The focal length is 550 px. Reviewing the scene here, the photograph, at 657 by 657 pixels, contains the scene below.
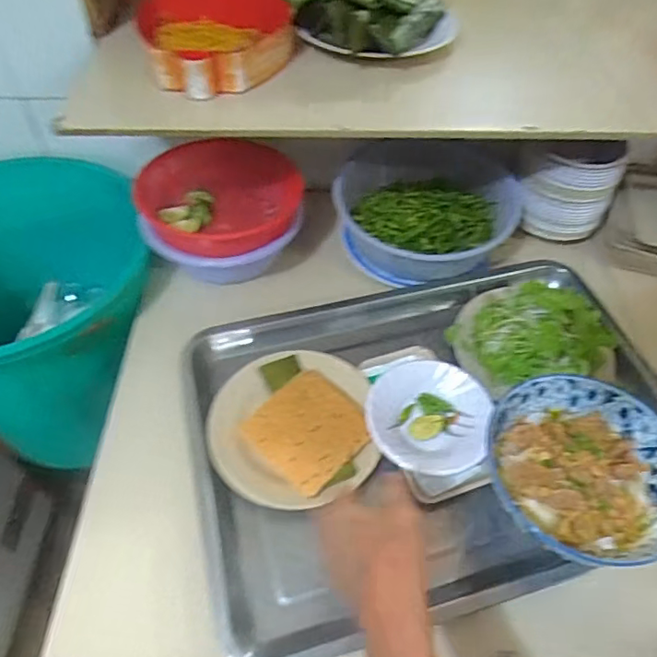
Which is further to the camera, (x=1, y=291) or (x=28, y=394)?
(x=1, y=291)

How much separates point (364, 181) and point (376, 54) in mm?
191

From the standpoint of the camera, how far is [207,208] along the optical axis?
67.6 centimetres

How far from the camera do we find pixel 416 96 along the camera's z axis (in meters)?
0.593

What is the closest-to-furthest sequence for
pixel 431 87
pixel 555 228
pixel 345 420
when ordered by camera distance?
pixel 345 420 → pixel 431 87 → pixel 555 228

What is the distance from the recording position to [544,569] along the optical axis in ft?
1.526

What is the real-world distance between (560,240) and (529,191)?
98 mm

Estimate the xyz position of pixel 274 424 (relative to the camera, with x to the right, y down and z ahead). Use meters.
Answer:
(-0.051, 0.091, 0.527)

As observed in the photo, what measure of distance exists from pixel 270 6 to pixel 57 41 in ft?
0.848

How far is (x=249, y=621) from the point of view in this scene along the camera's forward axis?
0.449 meters

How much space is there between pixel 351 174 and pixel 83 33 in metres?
0.361

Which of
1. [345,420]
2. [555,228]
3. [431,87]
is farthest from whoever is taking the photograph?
[555,228]

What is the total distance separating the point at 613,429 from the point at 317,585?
307 millimetres

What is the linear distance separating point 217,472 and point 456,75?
512 mm

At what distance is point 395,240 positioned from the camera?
68.9 cm

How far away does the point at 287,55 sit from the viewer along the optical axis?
61.0cm

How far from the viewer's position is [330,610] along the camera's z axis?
1.506 ft

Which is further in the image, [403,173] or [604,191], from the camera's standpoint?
[403,173]

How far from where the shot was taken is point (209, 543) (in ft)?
1.560

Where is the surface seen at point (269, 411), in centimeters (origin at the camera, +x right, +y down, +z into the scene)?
(-5.7, 8.0, 53.6)

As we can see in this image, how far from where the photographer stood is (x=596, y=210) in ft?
2.227

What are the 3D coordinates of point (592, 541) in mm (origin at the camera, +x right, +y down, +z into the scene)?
(217, 175, 451)
